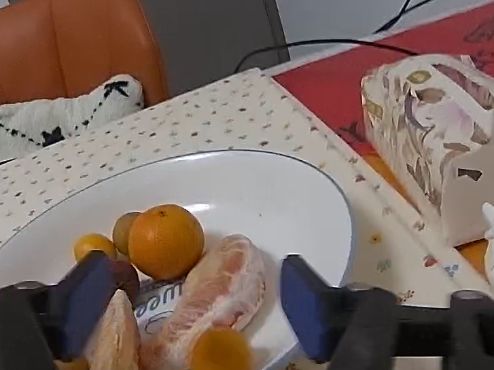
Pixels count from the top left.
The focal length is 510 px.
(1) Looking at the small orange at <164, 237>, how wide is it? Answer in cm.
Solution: about 4.0 centimeters
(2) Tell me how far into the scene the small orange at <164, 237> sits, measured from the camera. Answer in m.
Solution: about 0.257 meters
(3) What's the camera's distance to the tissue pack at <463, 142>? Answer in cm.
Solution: about 21.2 centimeters
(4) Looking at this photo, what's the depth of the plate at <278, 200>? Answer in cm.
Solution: about 27.1 centimeters
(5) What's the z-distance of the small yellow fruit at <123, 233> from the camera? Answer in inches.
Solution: about 11.3 inches
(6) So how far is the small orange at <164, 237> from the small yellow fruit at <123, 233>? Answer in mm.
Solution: about 41 millimeters
